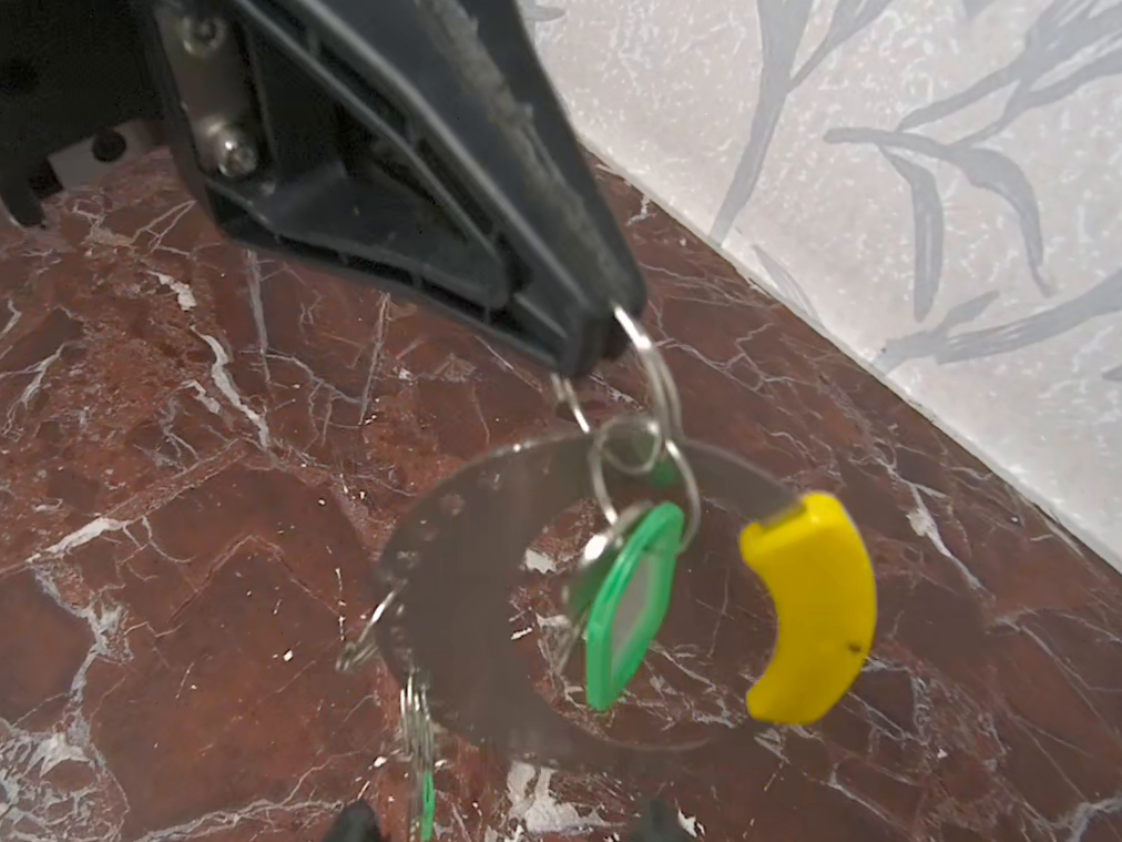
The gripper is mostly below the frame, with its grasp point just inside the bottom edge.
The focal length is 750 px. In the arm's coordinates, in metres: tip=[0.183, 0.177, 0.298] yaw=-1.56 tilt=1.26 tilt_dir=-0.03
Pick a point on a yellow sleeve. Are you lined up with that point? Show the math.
Yellow sleeve: pixel (813, 611)
Going straight down, the gripper lands: below the picture
Error right in the picture ~ 0.055 m
Error up in the picture ~ 0.034 m
Picture right, in the arm's axes = (cos(yaw), sin(yaw)) = (cos(-1.56), sin(-1.56)) = (0.011, -1.000)
Picture up, in the arm's axes = (-sin(yaw), cos(yaw)) = (1.000, 0.011)
Move = error right * picture right + error up * picture up = 0.055 * (0.011, -1.000) + 0.034 * (1.000, 0.011) = (0.035, -0.055) m
Goal = tip + move = (0.183, 0.177) + (0.035, -0.055) = (0.218, 0.122) m
Length of the move = sqrt(0.035**2 + (-0.055)**2) = 0.065 m
Lined up (within 0.02 m)? 0.065 >= 0.02, so no
